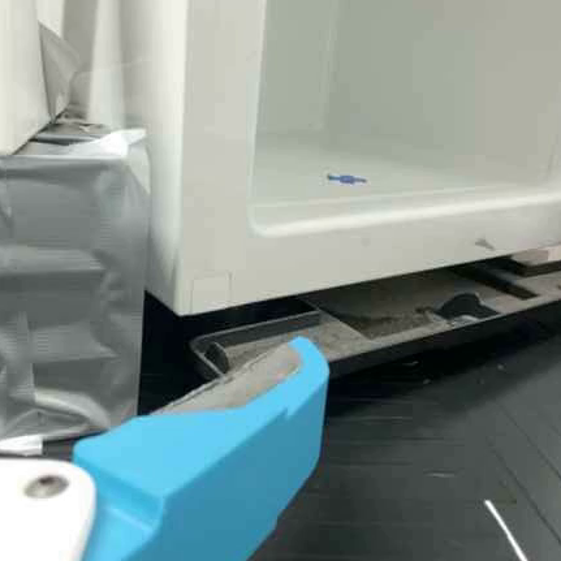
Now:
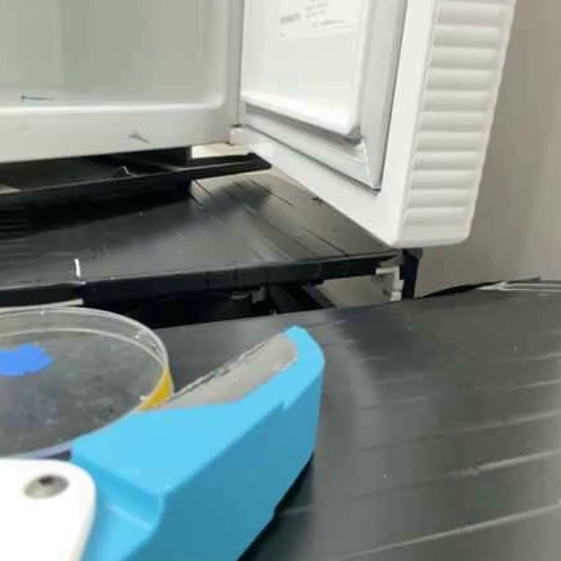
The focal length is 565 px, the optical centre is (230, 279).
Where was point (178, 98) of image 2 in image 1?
[507, 175]
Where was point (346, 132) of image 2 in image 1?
out of view
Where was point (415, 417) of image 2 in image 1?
out of view
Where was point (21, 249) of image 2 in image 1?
[378, 445]
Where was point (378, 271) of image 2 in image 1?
out of view
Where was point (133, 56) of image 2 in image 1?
[437, 113]
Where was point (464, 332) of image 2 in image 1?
out of view
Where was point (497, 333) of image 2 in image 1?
out of view
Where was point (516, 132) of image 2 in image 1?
out of view
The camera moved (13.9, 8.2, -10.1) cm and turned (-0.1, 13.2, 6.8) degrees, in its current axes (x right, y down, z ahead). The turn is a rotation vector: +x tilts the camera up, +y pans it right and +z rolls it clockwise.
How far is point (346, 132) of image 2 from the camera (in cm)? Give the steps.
Same point in image 1: out of view, so can't triangulate
Depth by eye ≈ 27.1 cm
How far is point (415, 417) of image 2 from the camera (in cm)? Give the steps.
Same point in image 1: out of view, so can't triangulate
Depth by eye ≈ 18.2 cm
